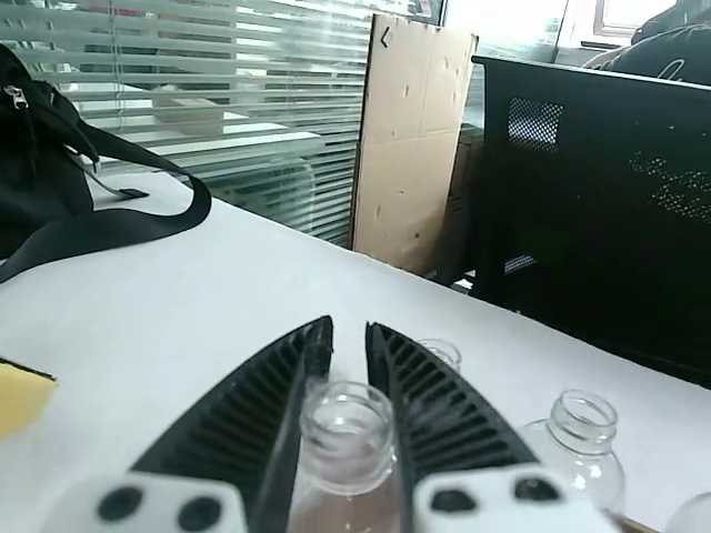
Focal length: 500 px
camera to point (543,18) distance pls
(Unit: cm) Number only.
177
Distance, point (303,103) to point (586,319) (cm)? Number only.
83
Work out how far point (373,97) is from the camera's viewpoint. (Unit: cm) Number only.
109
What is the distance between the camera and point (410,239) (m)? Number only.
1.48
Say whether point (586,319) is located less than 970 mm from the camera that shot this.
Yes
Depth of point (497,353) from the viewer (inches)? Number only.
16
